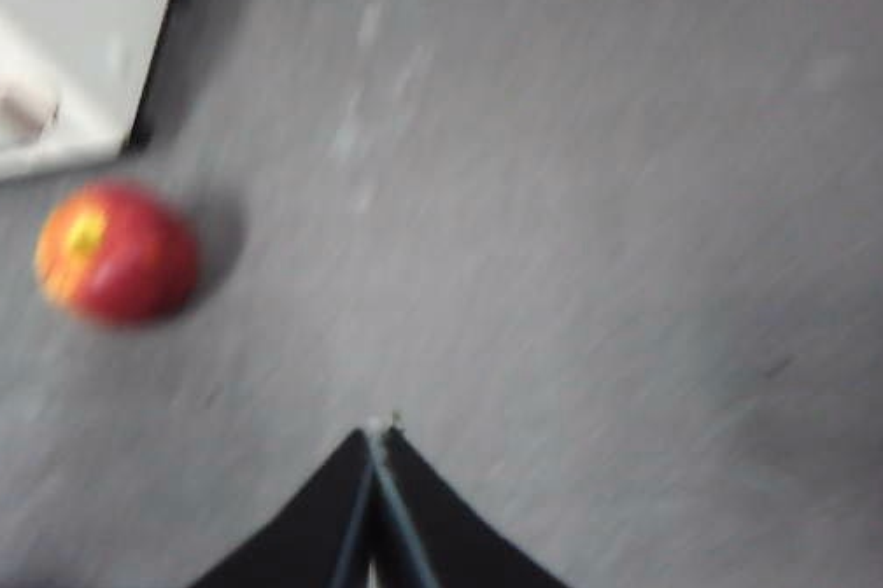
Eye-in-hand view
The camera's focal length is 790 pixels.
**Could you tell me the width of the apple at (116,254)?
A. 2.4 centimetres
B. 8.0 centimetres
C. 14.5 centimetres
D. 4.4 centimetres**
B

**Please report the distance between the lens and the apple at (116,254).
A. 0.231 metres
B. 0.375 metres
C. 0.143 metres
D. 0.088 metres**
B

